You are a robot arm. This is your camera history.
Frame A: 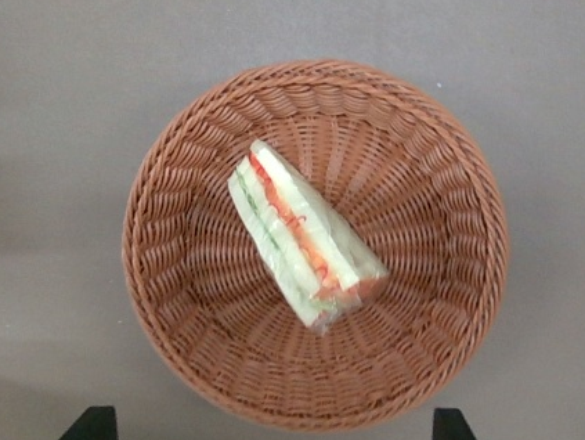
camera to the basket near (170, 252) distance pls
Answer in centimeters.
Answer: The basket near (170, 252) sits 44.6 centimetres from the camera.
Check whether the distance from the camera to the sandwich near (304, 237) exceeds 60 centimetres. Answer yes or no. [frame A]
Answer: No
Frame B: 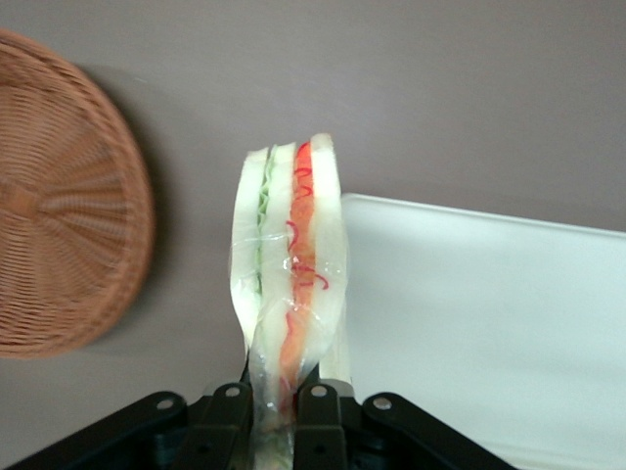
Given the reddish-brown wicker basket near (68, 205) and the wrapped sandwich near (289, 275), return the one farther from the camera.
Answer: Of the reddish-brown wicker basket near (68, 205) and the wrapped sandwich near (289, 275), the camera is farther from the reddish-brown wicker basket.
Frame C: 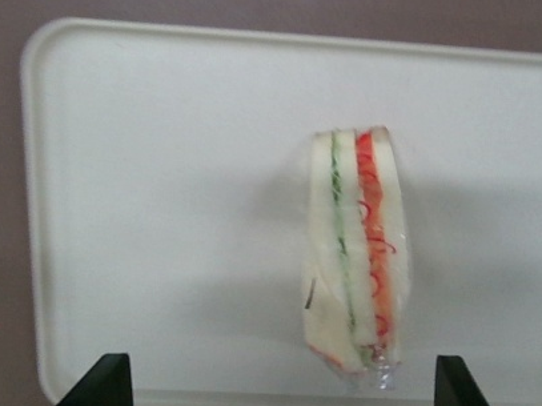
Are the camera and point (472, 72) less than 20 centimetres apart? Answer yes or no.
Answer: No
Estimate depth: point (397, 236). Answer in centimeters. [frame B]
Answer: The picture puts point (397, 236) at a depth of 37.3 centimetres.
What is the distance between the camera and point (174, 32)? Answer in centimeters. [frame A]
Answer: The distance from the camera to point (174, 32) is 43.4 centimetres.
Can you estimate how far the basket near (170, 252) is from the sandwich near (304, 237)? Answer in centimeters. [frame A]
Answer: Measured point to point, the sandwich near (304, 237) and the basket near (170, 252) are 14.3 centimetres apart.
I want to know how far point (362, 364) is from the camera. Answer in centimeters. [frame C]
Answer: The distance between the camera and point (362, 364) comes out to 28.2 centimetres.
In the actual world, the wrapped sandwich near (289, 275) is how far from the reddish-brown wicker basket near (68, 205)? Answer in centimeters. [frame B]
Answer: The estimated distance from the reddish-brown wicker basket near (68, 205) to the wrapped sandwich near (289, 275) is 32.6 centimetres.
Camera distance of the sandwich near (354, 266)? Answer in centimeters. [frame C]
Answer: In camera coordinates, the sandwich near (354, 266) has a depth of 28.7 centimetres.
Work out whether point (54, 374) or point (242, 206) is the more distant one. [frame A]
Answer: Comparing how far point (54, 374) and point (242, 206) are from the camera, the farther is point (54, 374).
